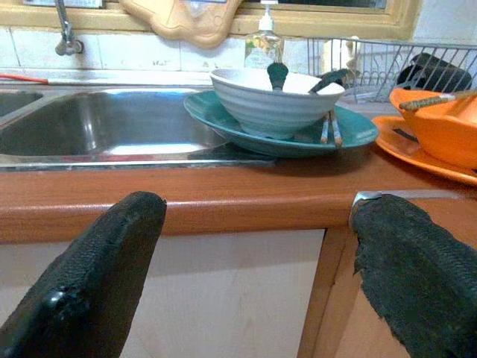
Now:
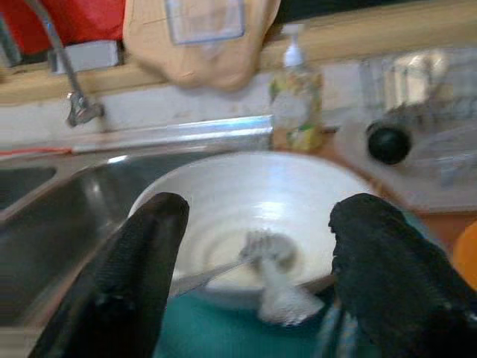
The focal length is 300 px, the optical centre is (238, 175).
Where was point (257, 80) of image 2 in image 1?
[228, 42]
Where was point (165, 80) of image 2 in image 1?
[148, 30]
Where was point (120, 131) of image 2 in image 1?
[97, 70]
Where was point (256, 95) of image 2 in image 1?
[225, 55]
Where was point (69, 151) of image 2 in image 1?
[45, 81]
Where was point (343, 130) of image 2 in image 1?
hidden
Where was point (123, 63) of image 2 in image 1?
[105, 6]
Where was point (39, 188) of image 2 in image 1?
[35, 102]
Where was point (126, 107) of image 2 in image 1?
[107, 48]
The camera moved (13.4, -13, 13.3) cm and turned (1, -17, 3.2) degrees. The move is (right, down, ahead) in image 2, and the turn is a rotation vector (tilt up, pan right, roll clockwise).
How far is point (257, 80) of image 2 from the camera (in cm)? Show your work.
In image 1: (228, 42)
Lens distortion: small
Without the rotation = (228, 42) rotated by (-1, 17, -3.2) degrees = (311, 42)
Shift in x = 311 − 257 = 54 px
Pixels from centre = 311 − 238 = 73 px
Depth = (focal length × move right − pixels from centre × move ahead) / shift = (300 × 13.4 − 73 × 13.3) / 54 = (4020 − 970.9) / 54 = 3049.1 / 54 = 56.5 cm
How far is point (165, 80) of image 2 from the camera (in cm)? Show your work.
In image 1: (148, 30)
Lens distortion: small
Without the rotation = (148, 30) rotated by (-1, 17, -3.2) degrees = (233, 45)
Shift in x = 233 − 165 = 68 px
Pixels from centre = 233 − 238 = -5 px
Depth = (focal length × move right − pixels from centre × move ahead) / shift = (300 × 13.4 − (-5) × 13.3) / 68 = (4020 − (-66.5)) / 68 = 4086.5 / 68 = 60.1 cm
